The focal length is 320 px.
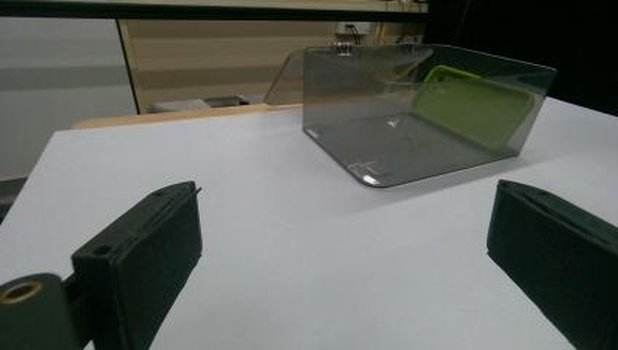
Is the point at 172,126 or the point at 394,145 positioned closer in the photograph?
the point at 394,145

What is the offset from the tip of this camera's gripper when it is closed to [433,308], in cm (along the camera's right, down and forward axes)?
(6.3, 7.1, 7.1)

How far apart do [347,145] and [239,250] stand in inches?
5.74

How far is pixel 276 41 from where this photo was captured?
1401mm

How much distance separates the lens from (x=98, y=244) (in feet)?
0.20

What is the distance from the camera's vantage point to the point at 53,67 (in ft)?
3.55

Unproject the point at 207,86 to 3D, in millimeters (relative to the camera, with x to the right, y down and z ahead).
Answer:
(-443, -385, 1376)

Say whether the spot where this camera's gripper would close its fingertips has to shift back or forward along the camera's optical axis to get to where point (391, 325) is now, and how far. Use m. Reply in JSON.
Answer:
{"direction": "forward", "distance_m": 0.060}

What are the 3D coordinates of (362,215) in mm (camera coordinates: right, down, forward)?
(43, 33, 258)

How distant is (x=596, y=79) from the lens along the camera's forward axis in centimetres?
95.1

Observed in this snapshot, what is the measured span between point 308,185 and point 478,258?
0.15 meters

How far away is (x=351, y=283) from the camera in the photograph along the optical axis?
197mm

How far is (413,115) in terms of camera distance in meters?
0.26

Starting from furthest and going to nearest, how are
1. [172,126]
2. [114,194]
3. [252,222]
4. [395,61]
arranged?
[395,61], [172,126], [114,194], [252,222]

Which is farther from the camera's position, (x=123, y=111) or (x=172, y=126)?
(x=123, y=111)

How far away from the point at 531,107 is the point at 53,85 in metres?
1.40

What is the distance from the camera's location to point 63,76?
1108 mm

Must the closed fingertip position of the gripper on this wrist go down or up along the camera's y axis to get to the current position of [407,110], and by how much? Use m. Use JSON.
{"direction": "up", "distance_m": 0.060}

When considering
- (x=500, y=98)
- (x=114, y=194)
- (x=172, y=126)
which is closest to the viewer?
(x=114, y=194)

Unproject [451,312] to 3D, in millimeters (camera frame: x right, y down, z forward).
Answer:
(82, 80, 182)

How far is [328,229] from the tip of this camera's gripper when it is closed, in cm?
13.1

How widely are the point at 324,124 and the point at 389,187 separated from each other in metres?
0.10

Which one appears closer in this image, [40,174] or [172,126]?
[40,174]

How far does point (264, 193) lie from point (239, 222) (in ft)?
0.14

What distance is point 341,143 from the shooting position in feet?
1.03

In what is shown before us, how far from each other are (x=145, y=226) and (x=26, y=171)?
5.117 ft

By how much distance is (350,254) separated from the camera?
8.63 inches
